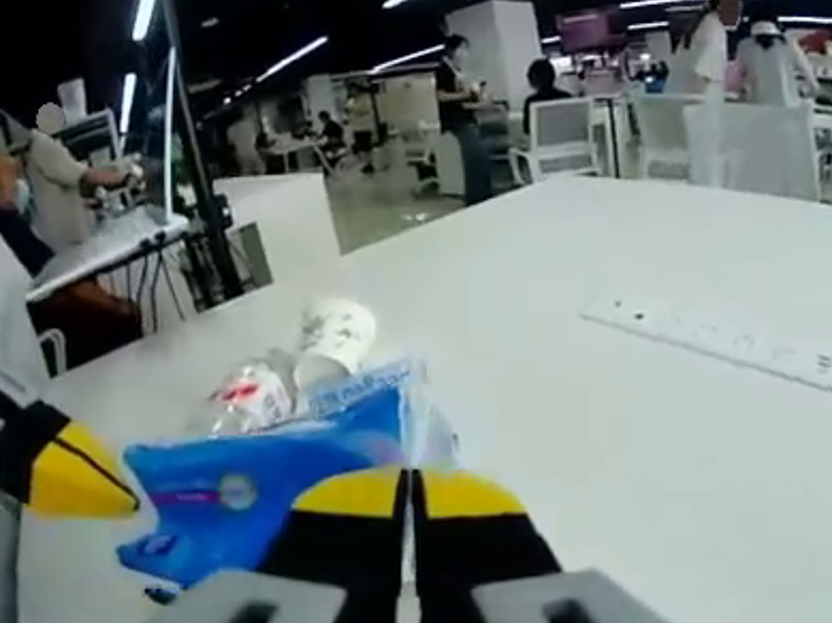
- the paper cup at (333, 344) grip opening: 6 cm
